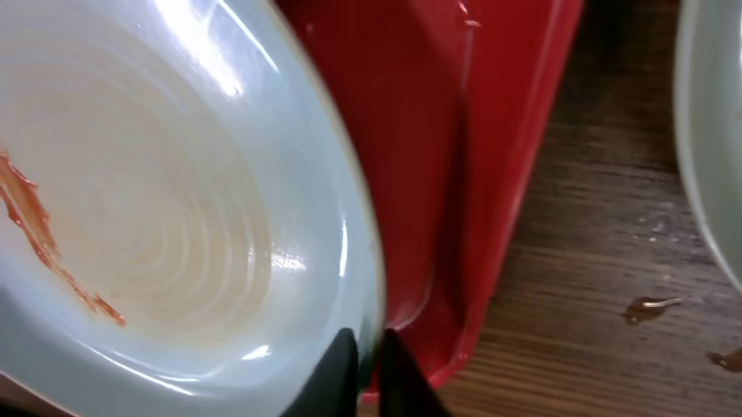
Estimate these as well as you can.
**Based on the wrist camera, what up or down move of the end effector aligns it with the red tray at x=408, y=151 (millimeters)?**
up by 45 mm

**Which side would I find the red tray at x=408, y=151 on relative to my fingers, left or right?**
right

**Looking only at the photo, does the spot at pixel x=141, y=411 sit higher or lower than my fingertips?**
lower

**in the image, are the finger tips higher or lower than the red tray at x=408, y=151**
lower

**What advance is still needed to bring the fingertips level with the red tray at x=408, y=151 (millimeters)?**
17 mm

